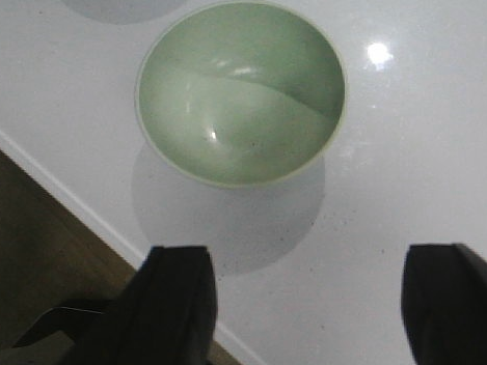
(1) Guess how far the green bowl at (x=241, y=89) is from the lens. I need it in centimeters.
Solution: Depth: 37.2 centimeters.
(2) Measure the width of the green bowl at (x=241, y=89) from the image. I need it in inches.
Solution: About 5.1 inches across.
